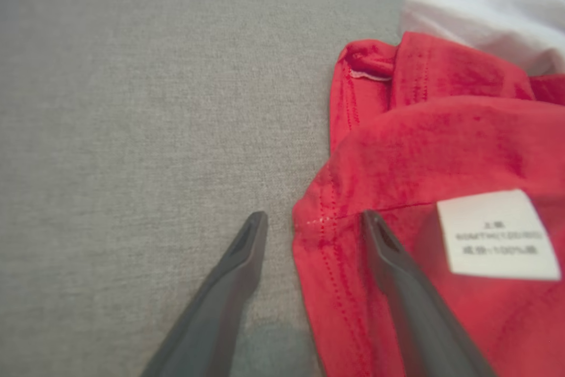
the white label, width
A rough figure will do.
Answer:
0.03m
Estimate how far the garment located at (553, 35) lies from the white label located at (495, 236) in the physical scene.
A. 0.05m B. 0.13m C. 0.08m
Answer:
B. 0.13m
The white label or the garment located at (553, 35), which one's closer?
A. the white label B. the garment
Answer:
A. the white label
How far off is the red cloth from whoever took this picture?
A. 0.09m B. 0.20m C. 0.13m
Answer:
A. 0.09m
